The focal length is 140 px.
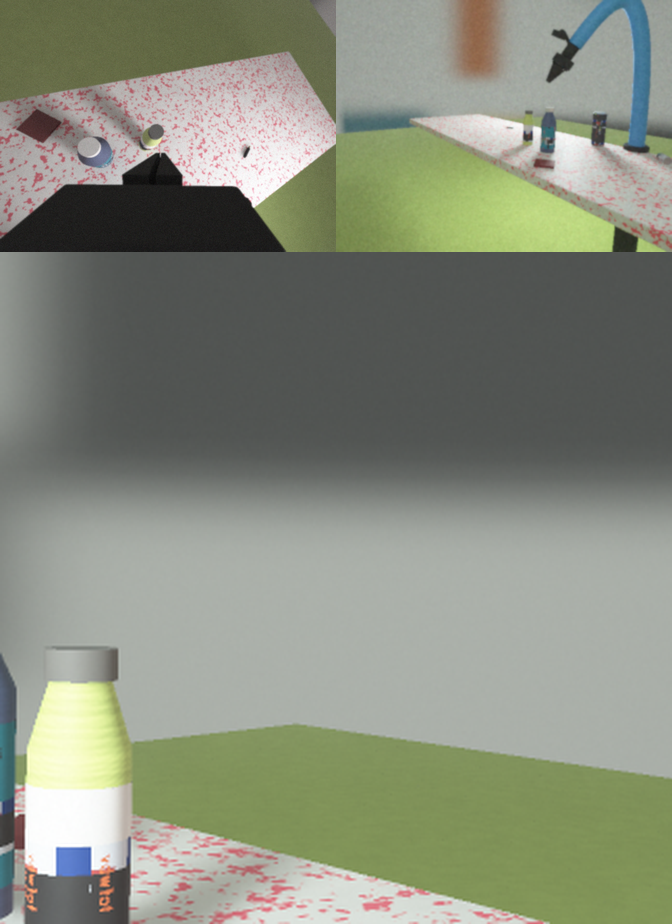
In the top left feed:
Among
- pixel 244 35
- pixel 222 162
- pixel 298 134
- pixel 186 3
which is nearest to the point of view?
pixel 222 162

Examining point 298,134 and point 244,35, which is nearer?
point 298,134

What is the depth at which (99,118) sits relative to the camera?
0.386 metres

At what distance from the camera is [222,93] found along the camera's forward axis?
54.7 cm

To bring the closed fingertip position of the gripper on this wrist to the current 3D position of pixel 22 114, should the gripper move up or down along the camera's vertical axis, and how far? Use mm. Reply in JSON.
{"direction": "up", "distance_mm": 63}

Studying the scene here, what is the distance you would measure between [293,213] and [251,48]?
1.945 meters

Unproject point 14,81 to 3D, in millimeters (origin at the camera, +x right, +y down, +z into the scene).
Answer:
(-1057, -309, 984)

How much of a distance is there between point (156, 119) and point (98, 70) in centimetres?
102.4

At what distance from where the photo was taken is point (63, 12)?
4.102 ft

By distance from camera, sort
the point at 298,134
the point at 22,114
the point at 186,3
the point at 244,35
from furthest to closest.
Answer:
1. the point at 244,35
2. the point at 186,3
3. the point at 298,134
4. the point at 22,114

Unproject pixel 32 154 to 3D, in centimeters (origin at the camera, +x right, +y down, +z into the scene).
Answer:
(-30.4, 6.4, 32.1)

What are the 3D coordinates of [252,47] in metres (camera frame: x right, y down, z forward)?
(1.135, -1.055, 1.928)

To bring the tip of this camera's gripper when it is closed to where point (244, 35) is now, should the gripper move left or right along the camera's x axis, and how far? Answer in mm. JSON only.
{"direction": "right", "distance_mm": 1065}

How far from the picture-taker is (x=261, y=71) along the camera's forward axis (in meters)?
0.657

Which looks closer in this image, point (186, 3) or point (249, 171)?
point (249, 171)

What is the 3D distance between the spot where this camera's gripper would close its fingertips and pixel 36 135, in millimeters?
340

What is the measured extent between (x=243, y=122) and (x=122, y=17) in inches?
61.97

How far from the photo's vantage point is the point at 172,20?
162.4cm

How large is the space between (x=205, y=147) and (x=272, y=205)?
134.2cm

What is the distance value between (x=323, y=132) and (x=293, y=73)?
1.033 feet

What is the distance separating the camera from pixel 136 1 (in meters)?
1.548

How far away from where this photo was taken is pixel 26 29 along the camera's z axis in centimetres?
111.1

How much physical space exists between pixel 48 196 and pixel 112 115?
22.5 centimetres

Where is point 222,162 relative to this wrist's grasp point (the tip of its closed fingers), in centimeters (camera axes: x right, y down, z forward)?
(18.3, 8.1, 30.4)

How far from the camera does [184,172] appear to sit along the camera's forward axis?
1.349 ft

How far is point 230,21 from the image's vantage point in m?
1.960
